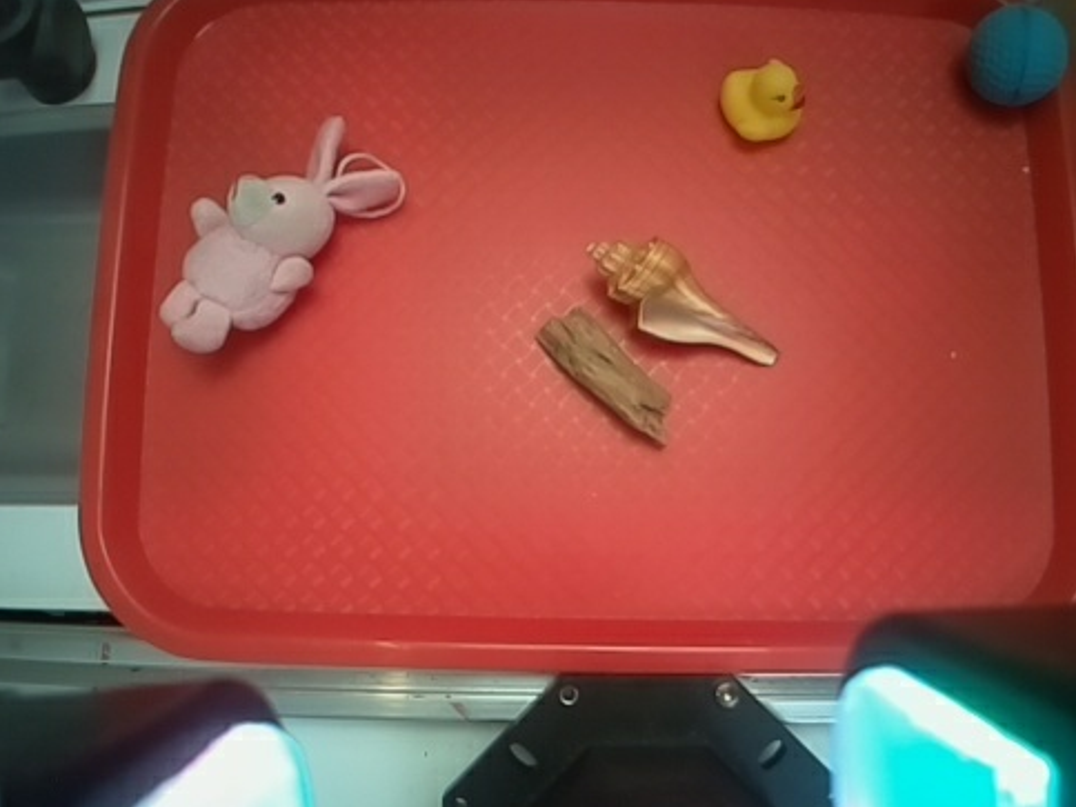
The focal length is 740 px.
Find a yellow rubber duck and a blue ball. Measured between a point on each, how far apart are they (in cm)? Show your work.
Yellow rubber duck: pixel (765, 103), depth ≈ 28.7 cm
Blue ball: pixel (1017, 54), depth ≈ 28.4 cm
Gap in the image plane ≈ 10.8 cm
Depth gap = 28.7 − 28.4 = 0.3 cm
Straight-line distance = √(gap in the image plane² + depth gap²) = √(10.8² + 0.3²) = 10.8 cm
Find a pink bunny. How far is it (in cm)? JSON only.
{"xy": [256, 241], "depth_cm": 26.6}
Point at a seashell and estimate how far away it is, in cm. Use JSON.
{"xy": [672, 296], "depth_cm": 27.1}
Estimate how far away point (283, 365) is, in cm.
29.2
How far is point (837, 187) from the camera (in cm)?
30.2
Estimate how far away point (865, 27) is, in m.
0.309
